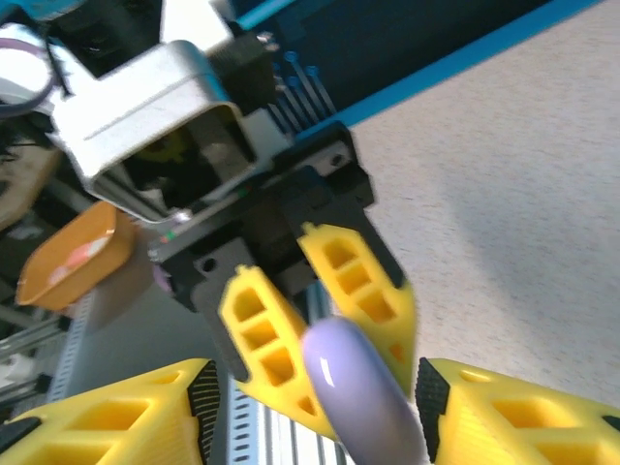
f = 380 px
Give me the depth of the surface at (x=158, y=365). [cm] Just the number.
55.5
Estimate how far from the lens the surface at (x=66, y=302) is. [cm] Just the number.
74.8
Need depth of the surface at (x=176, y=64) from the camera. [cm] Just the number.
9.2
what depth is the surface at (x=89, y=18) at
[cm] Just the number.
14.7
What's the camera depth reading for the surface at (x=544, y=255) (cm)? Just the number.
38.1
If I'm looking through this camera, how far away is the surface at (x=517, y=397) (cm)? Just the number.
6.9
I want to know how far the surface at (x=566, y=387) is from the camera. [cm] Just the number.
31.3
